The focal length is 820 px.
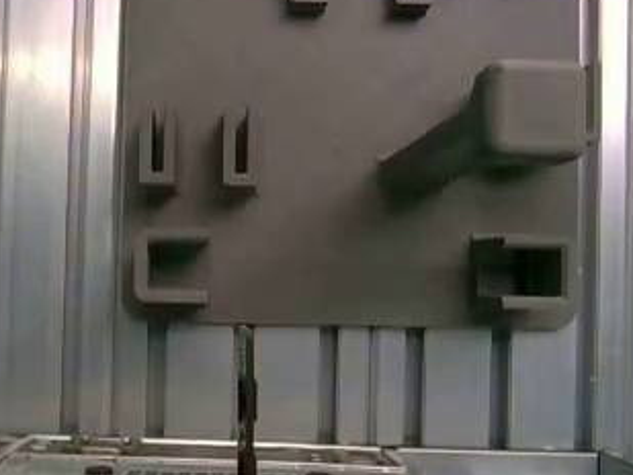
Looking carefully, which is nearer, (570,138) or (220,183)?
(570,138)

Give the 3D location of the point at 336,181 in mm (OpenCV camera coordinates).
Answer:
(8, -25, 376)

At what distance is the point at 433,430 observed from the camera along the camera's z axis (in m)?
0.38

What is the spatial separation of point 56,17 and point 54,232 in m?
0.10

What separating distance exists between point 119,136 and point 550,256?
19.5cm

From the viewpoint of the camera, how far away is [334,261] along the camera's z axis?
0.37m

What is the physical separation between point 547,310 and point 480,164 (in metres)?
0.09

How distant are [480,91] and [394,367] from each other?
0.16 metres

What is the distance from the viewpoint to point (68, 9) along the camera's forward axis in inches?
14.53

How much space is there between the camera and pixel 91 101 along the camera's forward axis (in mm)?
368

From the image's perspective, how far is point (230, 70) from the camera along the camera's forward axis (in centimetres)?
37.2

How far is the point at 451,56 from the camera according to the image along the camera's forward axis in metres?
0.39

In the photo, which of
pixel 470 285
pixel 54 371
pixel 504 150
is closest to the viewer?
pixel 504 150

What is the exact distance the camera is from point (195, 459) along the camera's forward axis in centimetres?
31.4

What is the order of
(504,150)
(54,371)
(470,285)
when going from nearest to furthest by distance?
(504,150)
(54,371)
(470,285)

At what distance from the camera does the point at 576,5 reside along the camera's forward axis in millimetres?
399

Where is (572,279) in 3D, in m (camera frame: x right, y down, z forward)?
(0.103, 0.018, 0.349)

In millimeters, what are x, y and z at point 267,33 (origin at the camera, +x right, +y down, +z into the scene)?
(-23, -93, 376)

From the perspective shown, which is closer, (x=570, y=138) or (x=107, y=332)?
(x=570, y=138)

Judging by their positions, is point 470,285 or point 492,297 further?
point 470,285

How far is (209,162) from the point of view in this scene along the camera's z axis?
36.8cm

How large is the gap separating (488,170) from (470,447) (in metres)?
0.13

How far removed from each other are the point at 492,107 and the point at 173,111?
0.508 ft
